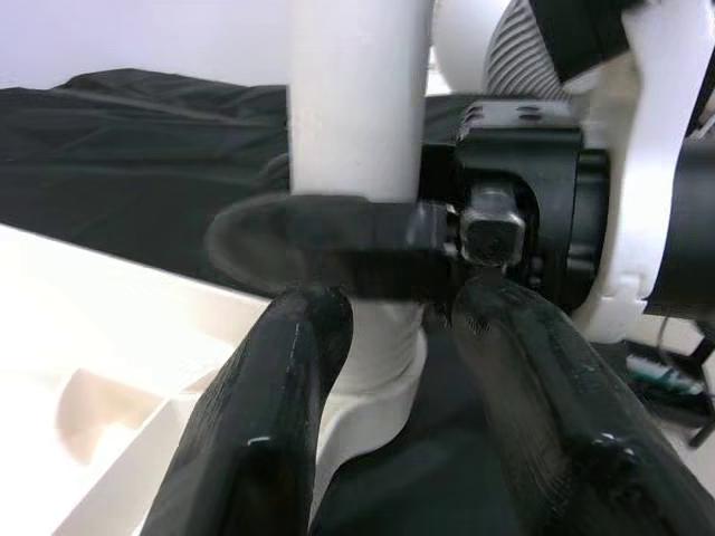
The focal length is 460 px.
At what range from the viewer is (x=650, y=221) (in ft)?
0.31

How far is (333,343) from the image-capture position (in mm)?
88

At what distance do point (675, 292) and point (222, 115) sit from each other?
448 millimetres

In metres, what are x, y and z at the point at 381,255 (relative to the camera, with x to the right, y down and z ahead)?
(0.005, -0.003, 0.112)

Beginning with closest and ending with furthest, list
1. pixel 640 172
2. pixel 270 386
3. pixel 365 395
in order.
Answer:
1. pixel 270 386
2. pixel 640 172
3. pixel 365 395

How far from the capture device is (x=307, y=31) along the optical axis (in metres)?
0.11

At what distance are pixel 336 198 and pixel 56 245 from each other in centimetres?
16.5

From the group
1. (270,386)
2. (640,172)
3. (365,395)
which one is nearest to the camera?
(270,386)

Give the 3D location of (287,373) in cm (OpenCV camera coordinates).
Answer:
(-1.0, 1.5, 6.4)

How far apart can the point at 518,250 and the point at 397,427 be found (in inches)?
3.90

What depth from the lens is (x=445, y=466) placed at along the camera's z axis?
0.552 feet

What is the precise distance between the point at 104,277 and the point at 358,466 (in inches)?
5.38

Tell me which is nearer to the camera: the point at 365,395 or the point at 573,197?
the point at 573,197

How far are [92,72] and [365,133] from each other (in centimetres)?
59.5

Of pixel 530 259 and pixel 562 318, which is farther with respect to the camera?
pixel 530 259

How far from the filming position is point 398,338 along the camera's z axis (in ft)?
0.48

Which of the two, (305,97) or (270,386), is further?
(305,97)

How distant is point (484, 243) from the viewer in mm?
101

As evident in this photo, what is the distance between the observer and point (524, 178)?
104 millimetres

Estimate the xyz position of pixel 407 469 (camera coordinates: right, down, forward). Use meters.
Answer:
(0.016, 0.074, 0.167)

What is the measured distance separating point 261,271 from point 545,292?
0.236 feet

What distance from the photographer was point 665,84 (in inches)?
3.46

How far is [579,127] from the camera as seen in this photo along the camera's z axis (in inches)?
4.09
